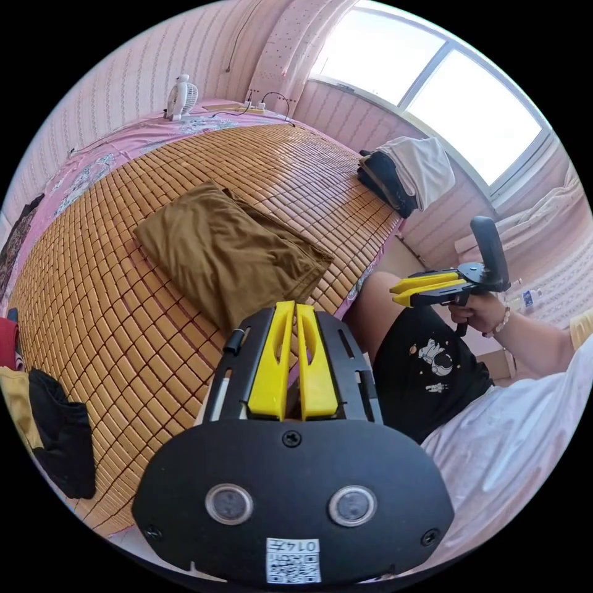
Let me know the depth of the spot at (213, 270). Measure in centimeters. Around 21.6 centimeters.
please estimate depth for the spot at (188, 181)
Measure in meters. Around 0.307 meters.
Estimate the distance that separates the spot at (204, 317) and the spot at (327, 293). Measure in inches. Around 8.1 inches.
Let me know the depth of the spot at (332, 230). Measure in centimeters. Around 38.5 centimeters.
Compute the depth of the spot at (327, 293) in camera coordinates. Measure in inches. Around 12.0 inches.
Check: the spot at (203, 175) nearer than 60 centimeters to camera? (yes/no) Yes.
